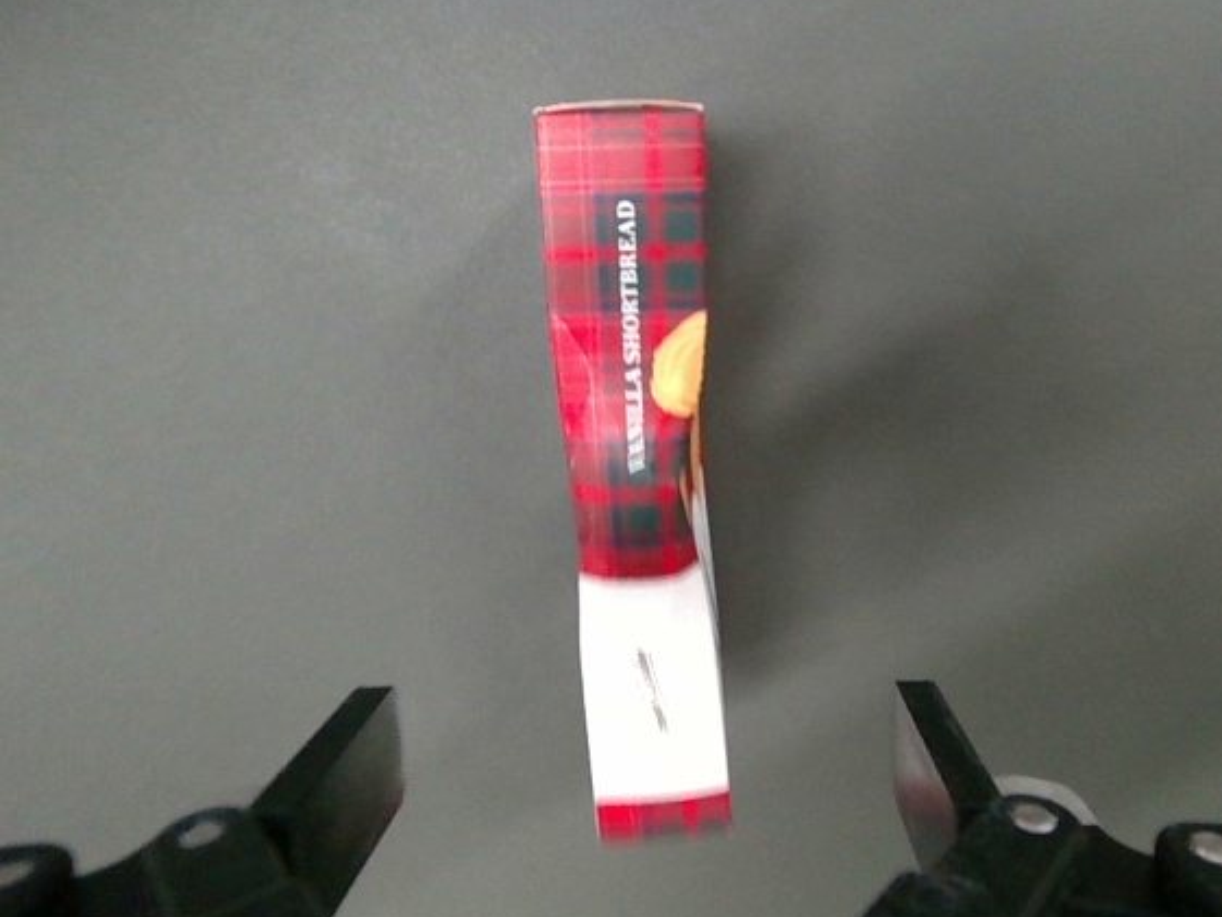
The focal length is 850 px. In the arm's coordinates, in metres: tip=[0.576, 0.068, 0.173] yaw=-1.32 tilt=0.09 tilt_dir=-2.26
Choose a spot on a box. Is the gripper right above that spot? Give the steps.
Box: pixel (632, 475)
Going straight down, the gripper lands at: (643, 561)
Gap right in the image ~ -0.001 m
Gap up in the image ~ 0.024 m
Image right, in the arm's axes = (cos(yaw), sin(yaw)) = (cos(-1.32), sin(-1.32)) = (0.248, -0.969)
Image up, in the arm's axes = (-sin(yaw), cos(yaw)) = (0.969, 0.248)
Move = gap right * image right + gap up * image up = -0.001 * (0.248, -0.969) + 0.024 * (0.969, 0.248) = (0.023, 0.007) m
Target = tip + move = (0.576, 0.068) + (0.023, 0.007) = (0.599, 0.075) m
Distance to move = sqrt(0.023**2 + 0.007**2) = 0.024 m
Lined up (within 0.02 m)? 0.024 >= 0.02, so no
